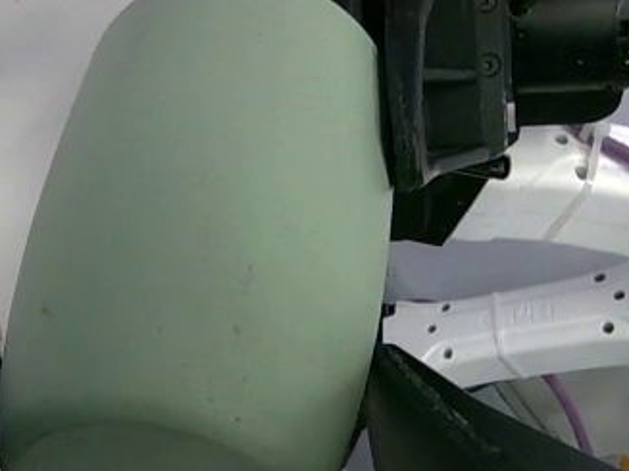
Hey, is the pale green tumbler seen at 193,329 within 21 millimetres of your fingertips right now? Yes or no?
no
